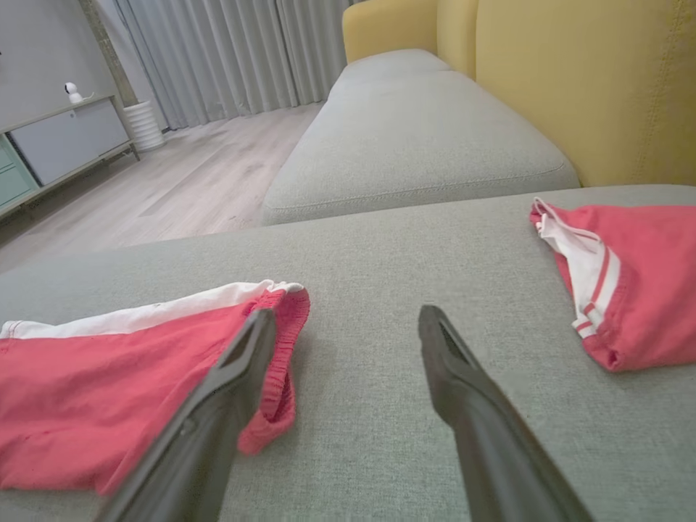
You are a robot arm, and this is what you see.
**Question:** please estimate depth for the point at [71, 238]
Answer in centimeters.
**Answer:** Its depth is about 169.1 centimeters.

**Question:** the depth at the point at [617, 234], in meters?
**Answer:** Its depth is about 0.284 meters.

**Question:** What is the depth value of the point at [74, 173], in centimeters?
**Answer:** It's about 224.4 centimeters away.

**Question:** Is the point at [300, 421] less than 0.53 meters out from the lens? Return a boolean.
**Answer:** True

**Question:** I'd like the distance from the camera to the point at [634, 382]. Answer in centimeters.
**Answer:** Somewhere near 19.8 centimeters.

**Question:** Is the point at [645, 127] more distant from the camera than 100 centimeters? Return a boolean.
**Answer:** False

